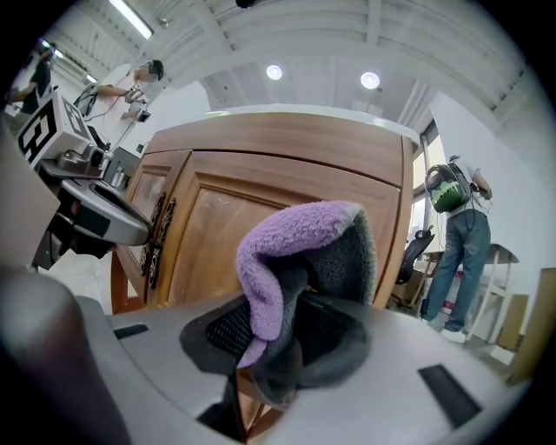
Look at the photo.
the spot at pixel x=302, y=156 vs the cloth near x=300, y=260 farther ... spot at pixel x=302, y=156
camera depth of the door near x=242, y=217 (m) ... 0.13
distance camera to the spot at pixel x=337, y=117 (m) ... 0.12
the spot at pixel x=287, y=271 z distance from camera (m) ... 0.09
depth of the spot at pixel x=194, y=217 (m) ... 0.15
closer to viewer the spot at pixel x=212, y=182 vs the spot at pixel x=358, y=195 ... spot at pixel x=358, y=195
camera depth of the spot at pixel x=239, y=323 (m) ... 0.07
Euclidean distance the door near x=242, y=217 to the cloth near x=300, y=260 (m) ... 0.07
